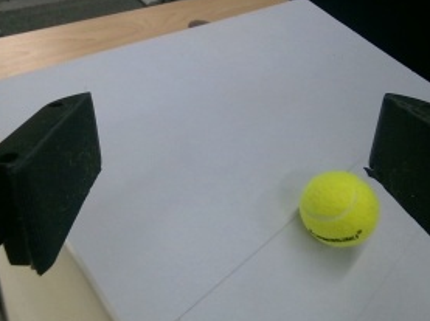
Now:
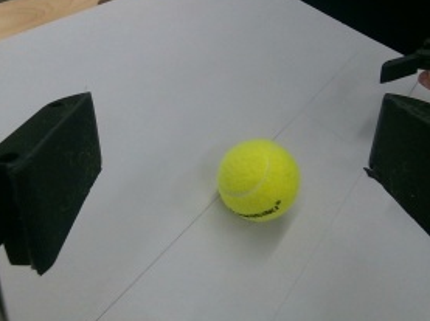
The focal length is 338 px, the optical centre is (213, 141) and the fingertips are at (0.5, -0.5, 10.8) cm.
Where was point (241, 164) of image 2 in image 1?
[330, 191]
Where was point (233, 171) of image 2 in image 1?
[321, 196]
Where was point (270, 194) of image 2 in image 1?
[354, 223]
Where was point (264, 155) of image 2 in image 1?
[352, 187]
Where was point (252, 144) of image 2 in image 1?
[339, 176]
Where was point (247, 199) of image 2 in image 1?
[331, 224]
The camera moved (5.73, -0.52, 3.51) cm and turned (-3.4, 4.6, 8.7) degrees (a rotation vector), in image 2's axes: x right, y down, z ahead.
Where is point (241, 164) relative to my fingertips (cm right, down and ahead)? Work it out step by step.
In image 1: (330, 191)
Lens distortion: small
With the camera's turn undone = (330, 191) rotated by (3.4, -4.6, -8.7) degrees = (304, 154)
Disparity in x = 304 - 241 = 63 px
Pixels from centre = 304 - 213 = 91 px
Depth = (focal length * move right - pixels from centre * move ahead) / disparity = (338 * 5.73 - 91 * 3.51) / 63 = (1936.74 - 319.41) / 63 = 1617.33 / 63 = 25.7 cm
Right of the camera = (x - centre x) * depth / focal length = (241 - 213) * 25.7 / 338 = 2.1 cm
Down from the camera = (y - centre y) * depth / focal length = (164 - 141) * 25.7 / 338 = 1.7 cm
Offset = (right, down, depth) - fingertips = (2.1, 1.7, 25.7) - (0.5, -0.5, 10.8) = (1.6, 2.2, 14.9) cm
Is that point where the fingertips would close? no
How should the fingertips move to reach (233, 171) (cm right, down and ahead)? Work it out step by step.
In image 1: (321, 196)
Lens distortion: small
With the camera's turn undone = (321, 196) rotated by (3.4, -4.6, -8.7) degrees = (297, 160)
Disparity in x = 297 - 233 = 64 px
Pixels from centre = 297 - 213 = 84 px
Depth = (focal length * move right - pixels from centre * move ahead) / disparity = (338 * 5.73 - 84 * 3.51) / 64 = (1936.74 - 294.84) / 64 = 1641.9 / 64 = 25.7 cm
Right of the camera = (x - centre x) * depth / focal length = (233 - 213) * 25.7 / 338 = 1.5 cm
Down from the camera = (y - centre y) * depth / focal length = (171 - 141) * 25.7 / 338 = 2.3 cm
Offset = (right, down, depth) - fingertips = (1.5, 2.3, 25.7) - (0.5, -0.5, 10.8) = (1.0, 2.8, 14.9) cm
Is that point where the fingertips would close? no
